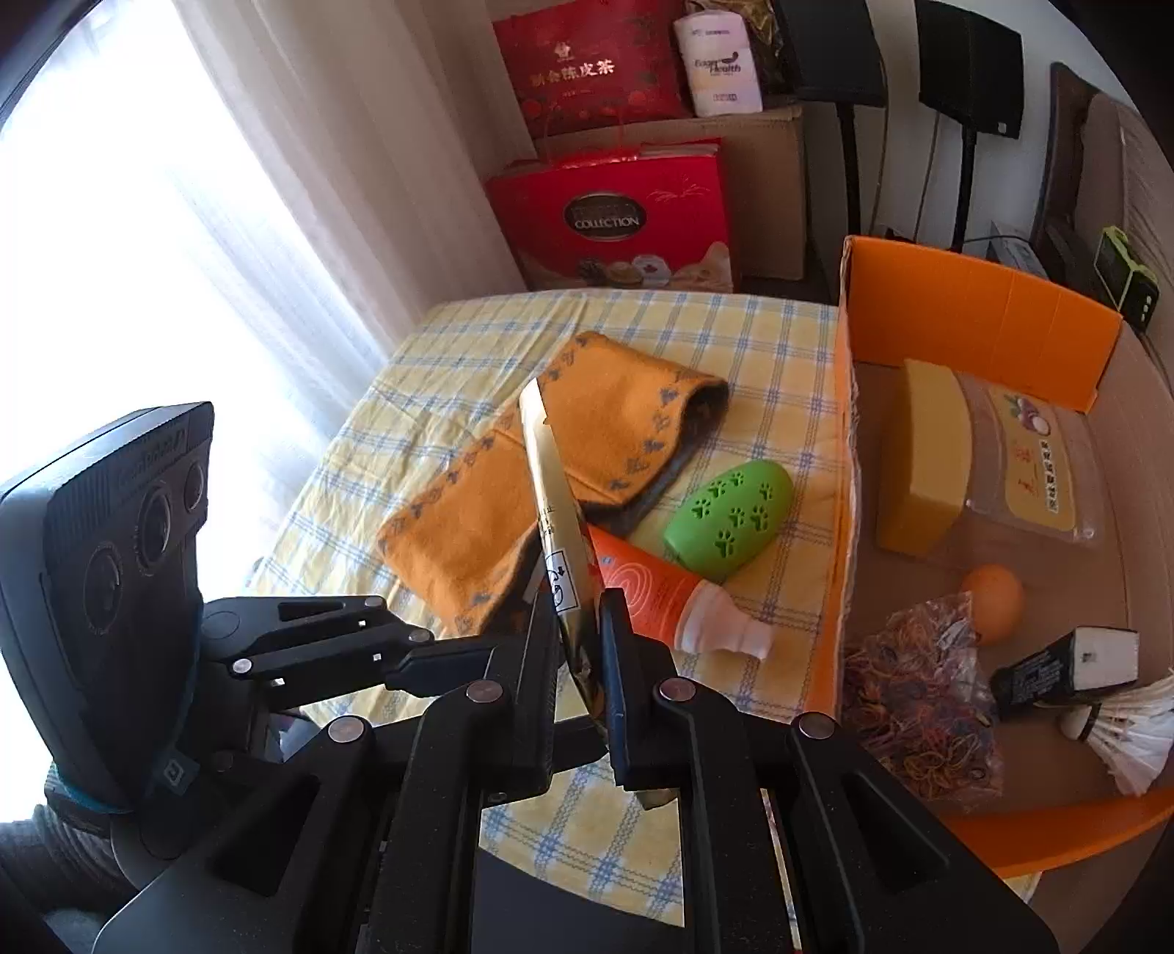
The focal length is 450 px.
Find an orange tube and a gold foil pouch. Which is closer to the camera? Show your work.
Orange tube: at (646, 588), depth ≈ 19.2 cm
Gold foil pouch: at (547, 470), depth ≈ 12.1 cm
Depths: 12.1 < 19.2
Closer to the camera: gold foil pouch
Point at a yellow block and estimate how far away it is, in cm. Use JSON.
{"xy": [925, 470], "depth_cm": 14.5}
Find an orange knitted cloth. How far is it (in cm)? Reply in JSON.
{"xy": [610, 412], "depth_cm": 27.8}
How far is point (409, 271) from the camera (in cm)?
46.0
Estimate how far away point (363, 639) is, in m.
0.130
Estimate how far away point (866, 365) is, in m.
0.253
